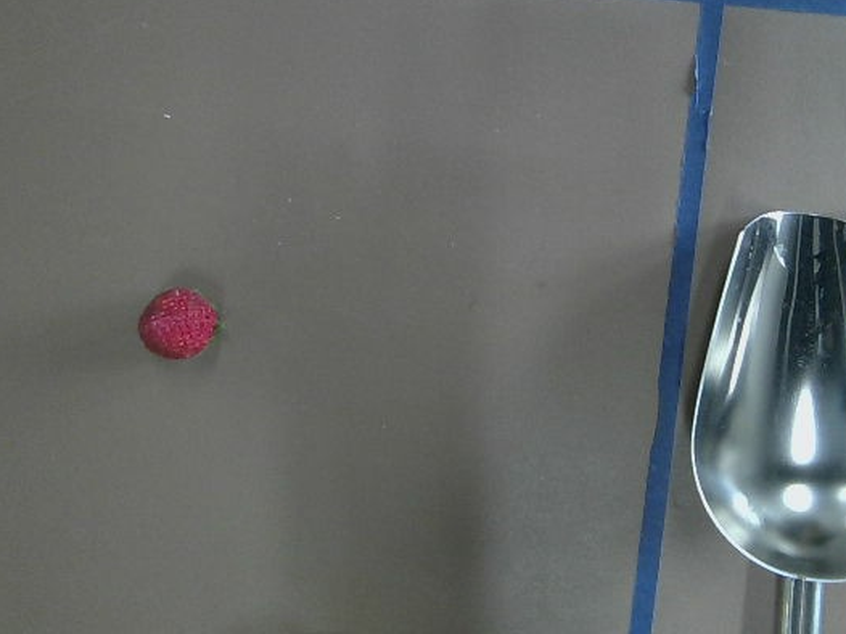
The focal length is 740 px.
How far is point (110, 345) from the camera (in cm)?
34.3
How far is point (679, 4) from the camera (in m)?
0.33
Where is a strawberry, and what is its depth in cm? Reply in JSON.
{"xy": [180, 324], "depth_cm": 31.7}
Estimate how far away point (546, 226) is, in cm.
33.4
